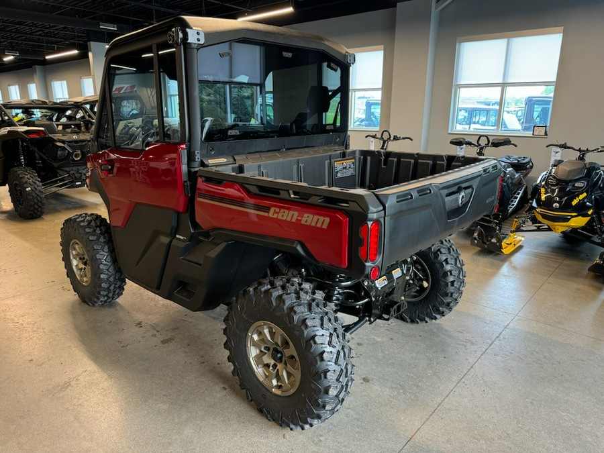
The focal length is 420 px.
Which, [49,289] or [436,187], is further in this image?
[49,289]

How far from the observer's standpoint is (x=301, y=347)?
2.06m

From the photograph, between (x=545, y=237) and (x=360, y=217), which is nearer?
(x=360, y=217)

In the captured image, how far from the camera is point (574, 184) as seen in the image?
14.8ft

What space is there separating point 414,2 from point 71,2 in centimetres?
1056

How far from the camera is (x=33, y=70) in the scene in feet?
78.0

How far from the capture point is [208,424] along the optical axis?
2305 mm

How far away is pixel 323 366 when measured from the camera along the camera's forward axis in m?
2.02

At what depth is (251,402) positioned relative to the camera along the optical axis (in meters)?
2.48

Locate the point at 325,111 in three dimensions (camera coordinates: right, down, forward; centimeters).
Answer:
(19, -94, 345)

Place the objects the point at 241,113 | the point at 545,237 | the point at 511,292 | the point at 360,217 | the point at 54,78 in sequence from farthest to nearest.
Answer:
the point at 54,78 > the point at 545,237 > the point at 511,292 > the point at 241,113 > the point at 360,217

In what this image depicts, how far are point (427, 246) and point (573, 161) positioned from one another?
11.7 ft

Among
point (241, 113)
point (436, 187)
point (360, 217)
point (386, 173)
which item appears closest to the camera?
point (360, 217)

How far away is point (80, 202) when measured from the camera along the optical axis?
8.13 meters

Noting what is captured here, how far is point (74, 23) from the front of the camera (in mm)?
13922

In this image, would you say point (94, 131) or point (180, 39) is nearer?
point (180, 39)

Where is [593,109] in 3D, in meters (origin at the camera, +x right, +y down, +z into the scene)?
(5.26, -2.10, 7.57)

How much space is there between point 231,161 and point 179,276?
81cm

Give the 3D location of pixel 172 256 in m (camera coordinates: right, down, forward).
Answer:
(-0.84, 0.20, 2.74)

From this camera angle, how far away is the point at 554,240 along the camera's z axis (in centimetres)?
563

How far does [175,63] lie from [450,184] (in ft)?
5.56

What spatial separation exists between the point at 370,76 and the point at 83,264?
9.44m

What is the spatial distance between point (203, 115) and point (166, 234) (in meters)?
0.81
